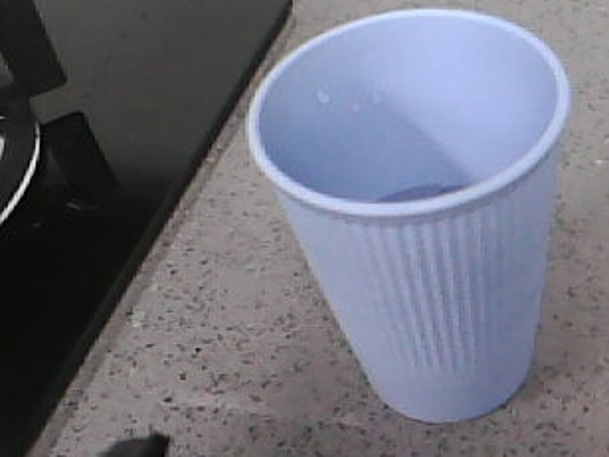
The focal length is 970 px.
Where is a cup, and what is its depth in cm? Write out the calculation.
Location: (408, 131)
Endpoints: (361, 21), (532, 356)
Size in the image = √((532 − 361)² + (356 − 21)²) = 376 px
Actual size ≈ 11.2 cm
Distance from the camera = focal length × actual size / size in the image = 970 × 11.2 / 376 = 28.9 cm
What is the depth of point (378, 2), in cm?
47.7
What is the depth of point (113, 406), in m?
0.322
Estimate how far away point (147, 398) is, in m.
0.322
